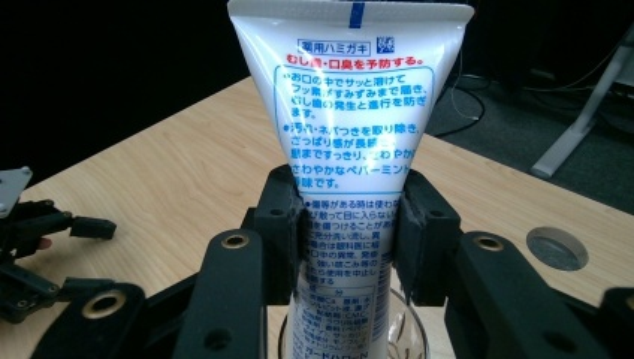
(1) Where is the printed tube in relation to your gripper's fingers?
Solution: The tube is between the two black fingers of your gripper.
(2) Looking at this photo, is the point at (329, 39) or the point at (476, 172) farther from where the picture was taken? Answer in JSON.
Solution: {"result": "point at (476, 172)"}
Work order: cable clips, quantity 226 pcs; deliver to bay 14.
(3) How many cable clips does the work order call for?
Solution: The work order calls for 226 pcs of cable clips.
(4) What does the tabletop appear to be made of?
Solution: It appears to be made of light-coloured wood or a wood-look laminate.
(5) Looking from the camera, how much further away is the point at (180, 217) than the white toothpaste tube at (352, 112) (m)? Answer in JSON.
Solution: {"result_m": 0.302}
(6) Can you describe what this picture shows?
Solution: A black gripper holds a white tube with blue and red Japanese text upright above a light wooden table, with a clear glass container behind its lower end and part of another black mechanism at the left.
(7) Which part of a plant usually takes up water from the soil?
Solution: The roots.
